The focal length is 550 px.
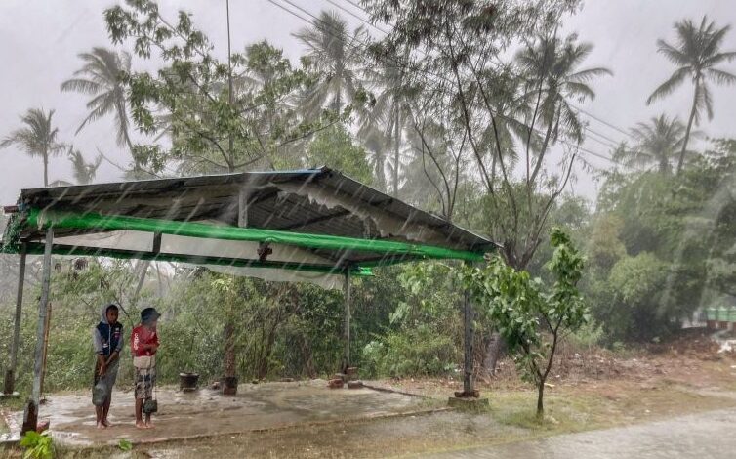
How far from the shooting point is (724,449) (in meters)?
6.27

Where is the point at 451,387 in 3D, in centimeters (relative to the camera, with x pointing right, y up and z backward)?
(175, -330, -1159)

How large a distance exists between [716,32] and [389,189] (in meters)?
19.9

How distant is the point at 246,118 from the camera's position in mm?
14258

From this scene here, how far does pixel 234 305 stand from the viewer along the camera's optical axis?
468 inches

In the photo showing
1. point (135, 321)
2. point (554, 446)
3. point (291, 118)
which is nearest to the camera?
point (554, 446)

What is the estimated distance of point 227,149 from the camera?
49.5 ft

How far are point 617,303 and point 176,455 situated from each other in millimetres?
20234

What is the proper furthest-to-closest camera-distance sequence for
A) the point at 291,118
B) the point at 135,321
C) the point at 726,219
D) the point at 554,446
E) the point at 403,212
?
the point at 726,219 → the point at 291,118 → the point at 135,321 → the point at 403,212 → the point at 554,446

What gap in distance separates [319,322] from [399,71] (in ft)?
22.5

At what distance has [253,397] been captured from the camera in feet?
30.3

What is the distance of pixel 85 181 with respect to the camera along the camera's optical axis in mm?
34531

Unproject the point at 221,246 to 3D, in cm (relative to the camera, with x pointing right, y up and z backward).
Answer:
(-249, -29, -939)

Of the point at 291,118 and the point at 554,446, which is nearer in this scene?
the point at 554,446

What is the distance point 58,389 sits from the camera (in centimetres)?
1298

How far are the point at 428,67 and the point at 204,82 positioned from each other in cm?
541

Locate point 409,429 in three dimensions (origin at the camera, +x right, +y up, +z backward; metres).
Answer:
(0.53, -2.53, -7.02)

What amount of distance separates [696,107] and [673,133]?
5.58 meters

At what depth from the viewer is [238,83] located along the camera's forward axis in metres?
21.7

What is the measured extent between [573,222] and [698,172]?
374 inches

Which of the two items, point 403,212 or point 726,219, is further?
point 726,219

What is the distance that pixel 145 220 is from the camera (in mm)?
5730
